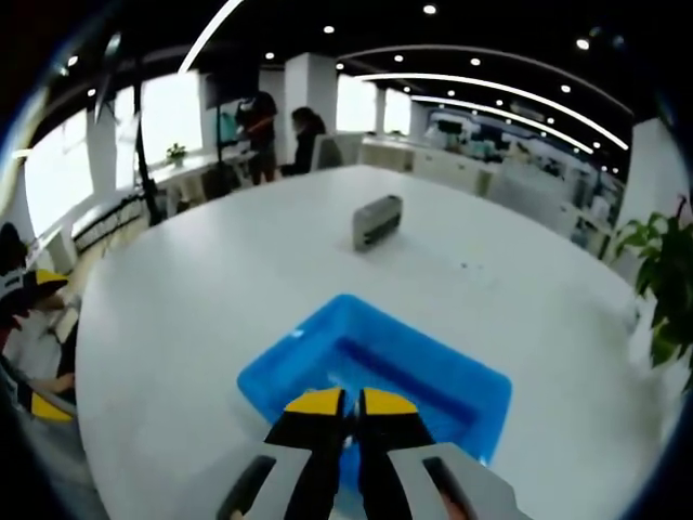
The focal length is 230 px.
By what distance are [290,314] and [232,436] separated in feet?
0.490

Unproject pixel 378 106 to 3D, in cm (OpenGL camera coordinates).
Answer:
(71.1, 419.4, -453.3)

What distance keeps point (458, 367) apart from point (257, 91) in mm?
1804

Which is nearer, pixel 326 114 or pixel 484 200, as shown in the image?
pixel 484 200

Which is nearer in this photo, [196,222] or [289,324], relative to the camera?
[289,324]

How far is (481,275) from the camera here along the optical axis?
13.09 inches

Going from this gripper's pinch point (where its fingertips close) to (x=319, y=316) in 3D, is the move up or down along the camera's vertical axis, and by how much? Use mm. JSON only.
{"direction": "up", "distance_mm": 28}

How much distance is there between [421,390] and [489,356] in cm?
9.6

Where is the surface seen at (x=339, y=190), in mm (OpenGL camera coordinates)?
(-31, 257, -654)

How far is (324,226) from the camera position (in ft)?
1.437

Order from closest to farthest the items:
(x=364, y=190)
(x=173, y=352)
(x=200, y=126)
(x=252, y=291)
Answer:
(x=173, y=352) → (x=252, y=291) → (x=364, y=190) → (x=200, y=126)

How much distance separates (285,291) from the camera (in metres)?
0.284

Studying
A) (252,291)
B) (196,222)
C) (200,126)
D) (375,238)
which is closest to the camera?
(252,291)

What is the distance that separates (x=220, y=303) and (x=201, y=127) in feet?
13.934

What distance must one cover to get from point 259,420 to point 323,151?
1.641 m

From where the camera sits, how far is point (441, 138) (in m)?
4.167

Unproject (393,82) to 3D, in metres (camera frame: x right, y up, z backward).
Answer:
(1.084, 4.771, -4.102)

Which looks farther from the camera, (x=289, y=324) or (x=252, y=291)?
(x=252, y=291)

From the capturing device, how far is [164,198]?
1.360m

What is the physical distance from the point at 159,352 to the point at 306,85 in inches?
157.90

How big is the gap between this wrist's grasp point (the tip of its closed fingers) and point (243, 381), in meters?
0.077

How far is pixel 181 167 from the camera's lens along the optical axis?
173.9cm

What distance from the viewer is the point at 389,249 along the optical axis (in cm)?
38.0

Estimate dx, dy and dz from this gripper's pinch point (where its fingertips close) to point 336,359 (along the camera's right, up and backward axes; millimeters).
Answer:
(-17, -18, -83)

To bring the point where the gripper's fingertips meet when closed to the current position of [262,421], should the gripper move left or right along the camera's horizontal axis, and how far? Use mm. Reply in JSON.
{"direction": "left", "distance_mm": 76}

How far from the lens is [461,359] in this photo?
153mm

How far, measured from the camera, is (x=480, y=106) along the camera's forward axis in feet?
11.673
